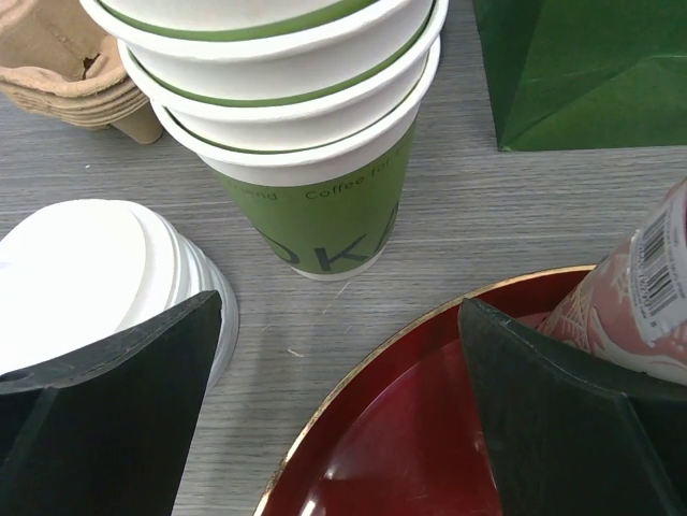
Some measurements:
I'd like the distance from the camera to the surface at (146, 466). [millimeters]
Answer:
97
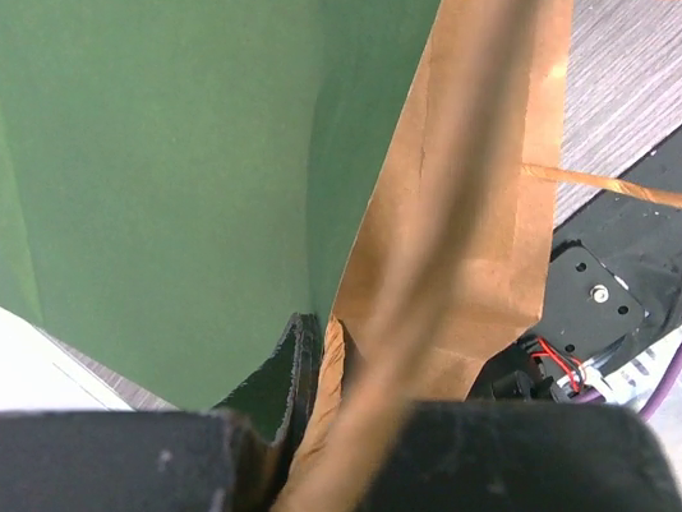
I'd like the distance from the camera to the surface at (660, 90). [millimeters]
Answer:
280
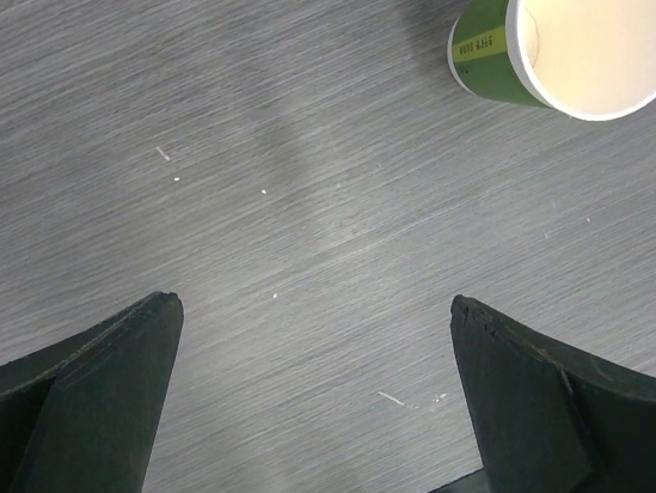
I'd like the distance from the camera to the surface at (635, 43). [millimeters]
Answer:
213
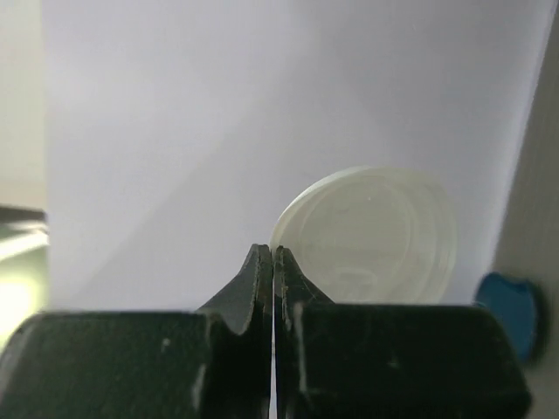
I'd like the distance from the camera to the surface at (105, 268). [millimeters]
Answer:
758
